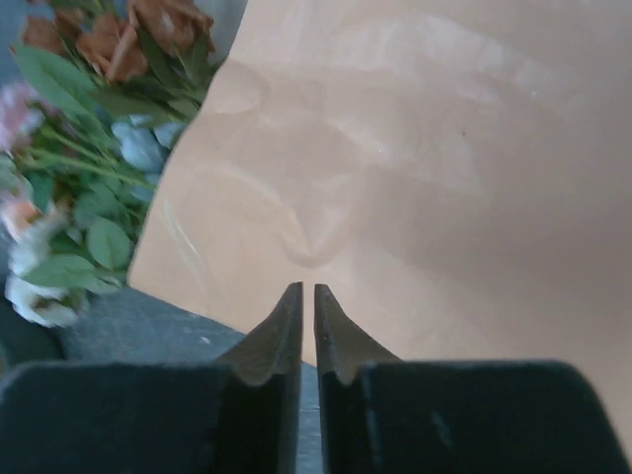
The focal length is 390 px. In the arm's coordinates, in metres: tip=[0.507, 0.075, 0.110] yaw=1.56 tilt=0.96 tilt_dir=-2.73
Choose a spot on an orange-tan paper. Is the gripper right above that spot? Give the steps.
Orange-tan paper: pixel (422, 157)
Spot straight below the gripper: (374, 274)
Offset right in the picture ≈ 0.027 m
Offset up in the picture ≈ 0.058 m
Picture right, in the arm's axes = (cos(yaw), sin(yaw)) = (cos(1.56), sin(1.56)) = (0.011, 1.000)
Picture up, in the arm's axes = (-sin(yaw), cos(yaw)) = (-1.000, 0.011)
Move = offset right × picture right + offset up × picture up = 0.027 × (0.011, 1.000) + 0.058 × (-1.000, 0.011) = (-0.058, 0.028) m
New position = tip + move = (0.507, 0.075) + (-0.058, 0.028) = (0.449, 0.103) m
Distance to move = √((-0.058)² + 0.028²) = 0.064 m
Lined up (within 0.02 m)? 0.064 ≥ 0.02, so no
